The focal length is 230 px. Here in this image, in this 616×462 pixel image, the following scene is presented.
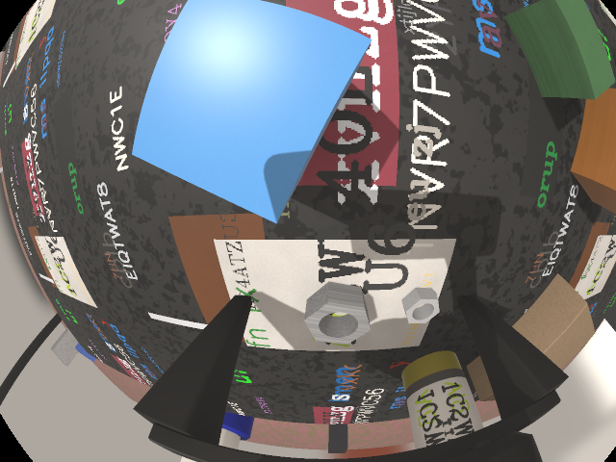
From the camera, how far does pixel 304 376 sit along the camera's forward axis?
0.136 meters

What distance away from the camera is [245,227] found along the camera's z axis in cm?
8.9

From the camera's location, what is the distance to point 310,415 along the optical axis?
17.4 cm

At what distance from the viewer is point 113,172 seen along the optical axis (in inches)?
3.27

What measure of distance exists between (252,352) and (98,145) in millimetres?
150

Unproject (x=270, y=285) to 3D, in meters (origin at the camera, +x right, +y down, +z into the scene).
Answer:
(-0.017, 0.025, 0.101)

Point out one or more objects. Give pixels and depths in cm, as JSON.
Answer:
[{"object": "bottle", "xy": [439, 399], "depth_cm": 8.8}, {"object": "box", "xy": [546, 329], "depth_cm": 7.7}, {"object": "cube", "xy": [244, 97], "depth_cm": 3.4}, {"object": "nut", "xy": [337, 302], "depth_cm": 8.5}]

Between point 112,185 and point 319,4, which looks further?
point 112,185

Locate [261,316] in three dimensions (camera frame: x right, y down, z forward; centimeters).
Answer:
(-2.4, 4.4, 11.1)

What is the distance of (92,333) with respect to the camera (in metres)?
0.172

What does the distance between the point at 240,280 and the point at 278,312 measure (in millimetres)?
25

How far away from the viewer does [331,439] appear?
42.82 inches

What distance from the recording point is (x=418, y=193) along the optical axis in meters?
0.077

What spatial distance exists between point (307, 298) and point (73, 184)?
0.162 m

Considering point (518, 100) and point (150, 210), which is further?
point (150, 210)

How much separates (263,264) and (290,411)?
0.582ft

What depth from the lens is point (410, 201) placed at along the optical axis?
79 mm
